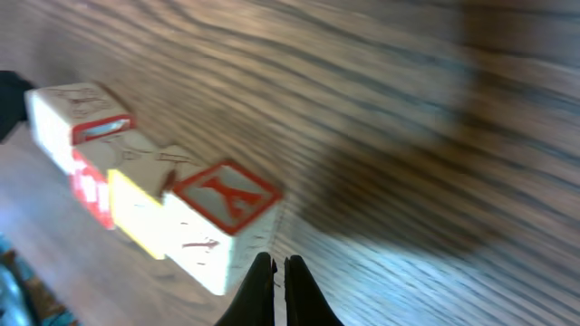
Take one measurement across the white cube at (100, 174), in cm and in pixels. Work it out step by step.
True span ≈ 3.8 cm
Endpoints: (83, 205), (125, 131)
Span in pixels = √((125 − 83)² + (205 − 131)²) = 85 px
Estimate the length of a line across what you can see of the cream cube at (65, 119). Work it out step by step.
True span ≈ 4.0 cm
Endpoints: (35, 141), (104, 91)
Span in pixels = √((104 − 35)² + (141 − 91)²) = 85 px
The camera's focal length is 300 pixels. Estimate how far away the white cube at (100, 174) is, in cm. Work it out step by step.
Distance from the camera = focal length × true span / span in pixels = 300 × 3.8 / 85 = 13.4 cm
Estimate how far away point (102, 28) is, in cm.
13.2
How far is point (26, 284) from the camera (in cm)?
146.3
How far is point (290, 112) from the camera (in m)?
0.095
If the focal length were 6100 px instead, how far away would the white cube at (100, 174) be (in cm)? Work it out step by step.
Distance from the camera = focal length × true span / span in pixels = 6100 × 3.8 / 85 = 272.7 cm
